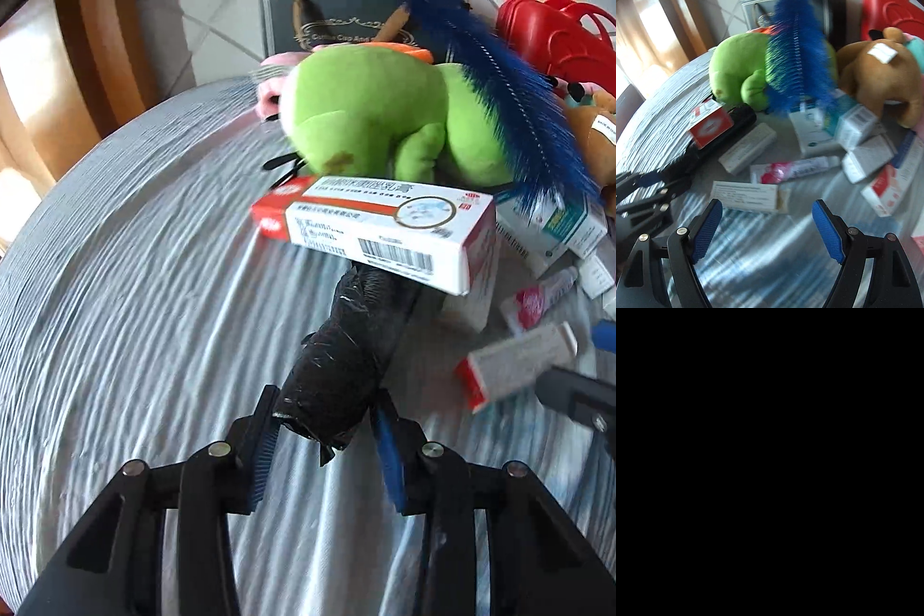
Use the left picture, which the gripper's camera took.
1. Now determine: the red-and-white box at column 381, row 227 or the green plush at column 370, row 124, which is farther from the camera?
The green plush.
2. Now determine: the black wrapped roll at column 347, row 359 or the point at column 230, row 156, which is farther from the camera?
The point at column 230, row 156.
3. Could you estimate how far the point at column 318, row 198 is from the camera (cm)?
14.5 centimeters.
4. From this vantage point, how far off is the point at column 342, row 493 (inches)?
4.2 inches.
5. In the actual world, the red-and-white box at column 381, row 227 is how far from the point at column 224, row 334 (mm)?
96 millimeters.
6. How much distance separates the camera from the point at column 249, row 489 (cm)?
6.3 centimeters.
